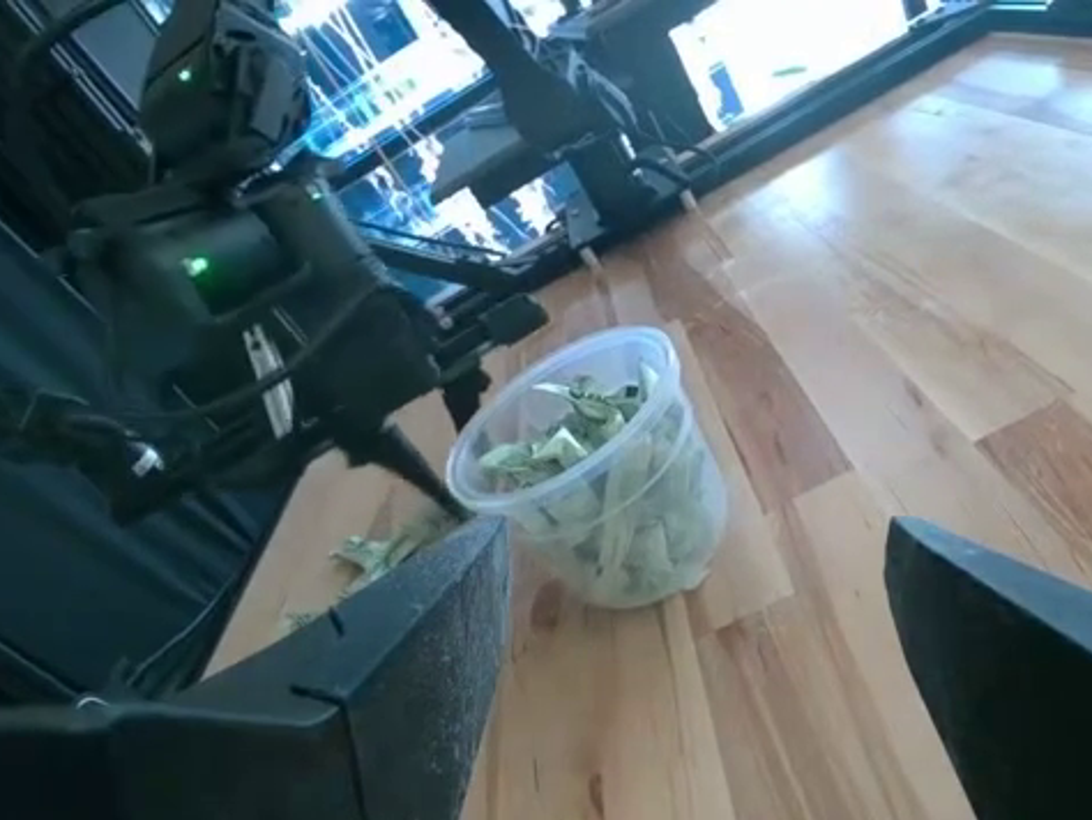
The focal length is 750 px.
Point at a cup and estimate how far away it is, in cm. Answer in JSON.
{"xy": [588, 471], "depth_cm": 25.8}
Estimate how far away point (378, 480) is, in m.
0.566
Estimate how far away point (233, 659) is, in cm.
46.0
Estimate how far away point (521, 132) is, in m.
0.653
